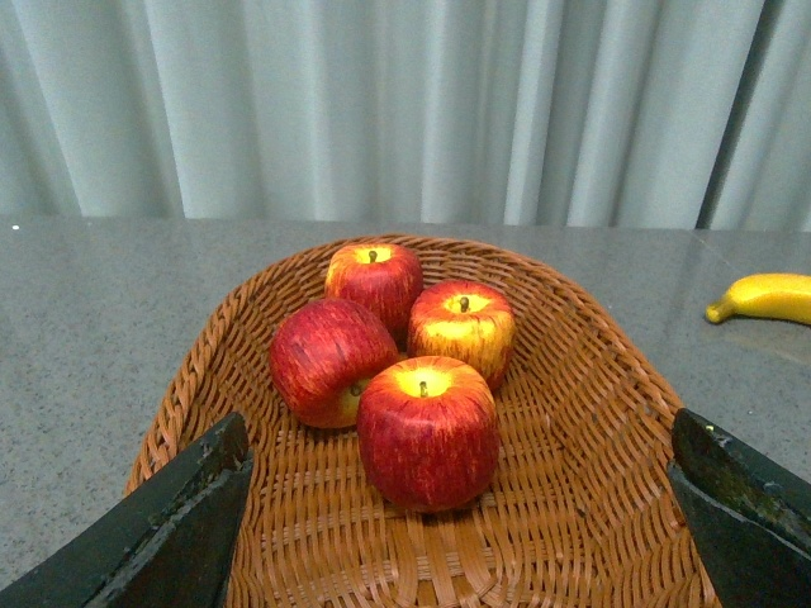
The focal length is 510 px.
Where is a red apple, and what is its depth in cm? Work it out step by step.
Position in the image: (463, 319)
Edges: (413, 305), (511, 347)
Size in pixels = sqrt((511 - 413)^2 + (347 - 305)^2) = 107 px
Real size: about 6.3 cm
Distance from the camera = focal length * real size / size in pixels = 510 * 6.3 / 107 = 30.0 cm
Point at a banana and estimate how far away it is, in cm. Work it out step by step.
Position in the image: (767, 297)
Edges: (758, 273), (758, 316)
Size in pixels = 316 - 273 = 43 px
Real size: about 3.8 cm
Distance from the camera = focal length * real size / size in pixels = 510 * 3.8 / 43 = 45.1 cm
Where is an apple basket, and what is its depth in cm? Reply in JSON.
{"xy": [575, 525], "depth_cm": 24.1}
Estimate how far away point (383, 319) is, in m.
0.324
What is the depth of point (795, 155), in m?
0.601
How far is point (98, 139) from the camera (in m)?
0.593
